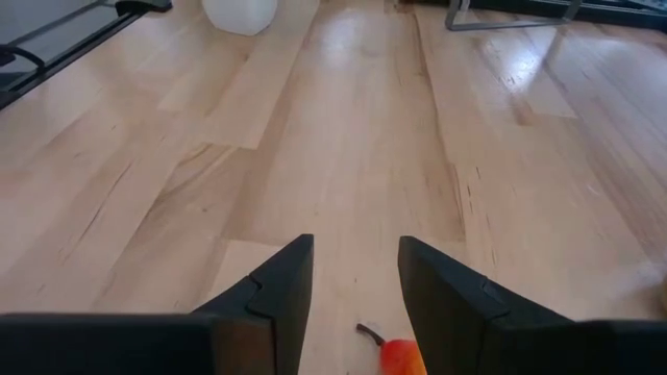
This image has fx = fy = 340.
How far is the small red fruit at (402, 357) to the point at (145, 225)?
The direct distance between the small red fruit at (402, 357) and the point at (145, 225) works out to 0.150 m.
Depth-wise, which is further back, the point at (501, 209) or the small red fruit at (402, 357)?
Comparing the small red fruit at (402, 357) and the point at (501, 209), the more distant object is the point at (501, 209).
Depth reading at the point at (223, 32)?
The point at (223, 32) sits 0.380 m from the camera.
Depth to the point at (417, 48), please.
From the viewpoint of this photo, the point at (417, 48) is 0.392 m away.
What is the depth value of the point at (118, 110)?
Along the camera's viewing axis, the point at (118, 110) is 0.261 m out.
